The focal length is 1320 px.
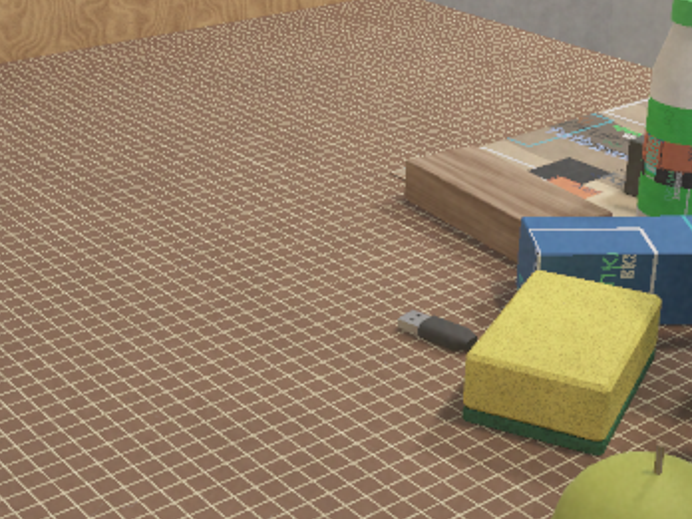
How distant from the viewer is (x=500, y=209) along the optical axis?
677 mm

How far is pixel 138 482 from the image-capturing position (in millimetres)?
496

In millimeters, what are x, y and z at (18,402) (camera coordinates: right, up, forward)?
(-134, -59, 545)

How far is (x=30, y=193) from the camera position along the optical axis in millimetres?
747

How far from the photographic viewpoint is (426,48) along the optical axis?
3.387ft

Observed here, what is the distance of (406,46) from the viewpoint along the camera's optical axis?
3.400ft

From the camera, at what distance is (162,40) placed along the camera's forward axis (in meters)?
1.038

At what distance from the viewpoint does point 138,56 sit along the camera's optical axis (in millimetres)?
997

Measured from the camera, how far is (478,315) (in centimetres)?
62.5

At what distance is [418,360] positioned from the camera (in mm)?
584
